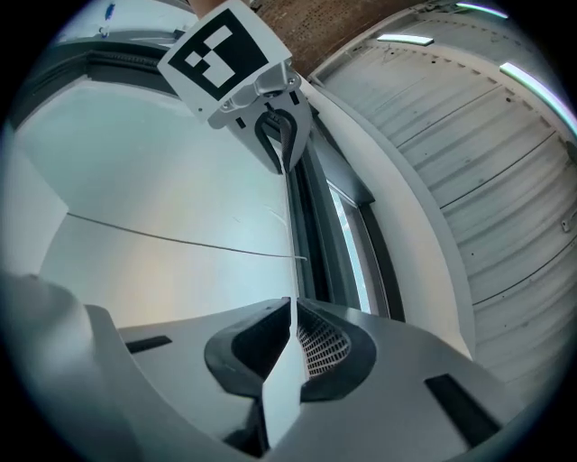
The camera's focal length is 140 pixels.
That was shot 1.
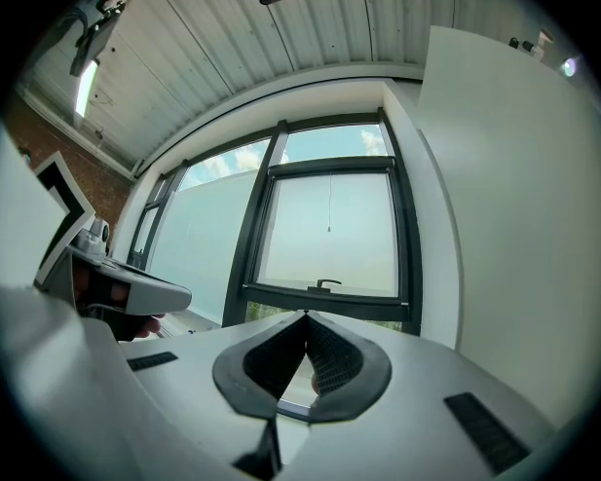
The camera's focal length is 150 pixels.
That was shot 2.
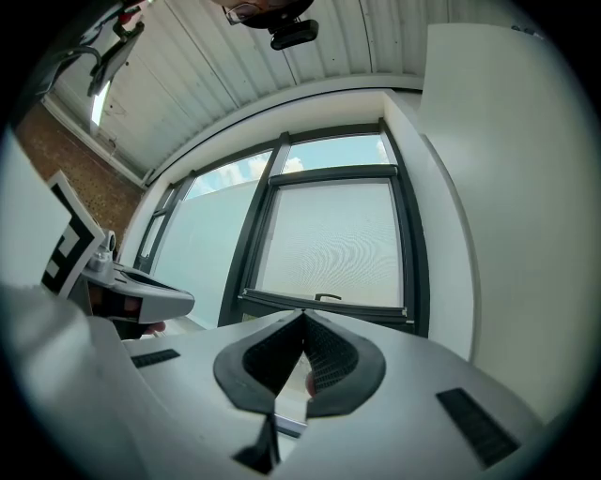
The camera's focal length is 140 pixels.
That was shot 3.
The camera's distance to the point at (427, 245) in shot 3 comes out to 482 mm.
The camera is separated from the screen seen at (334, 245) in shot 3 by 754 mm.
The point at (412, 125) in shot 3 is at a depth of 476 mm.
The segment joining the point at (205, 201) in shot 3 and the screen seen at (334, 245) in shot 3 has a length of 1461 mm.
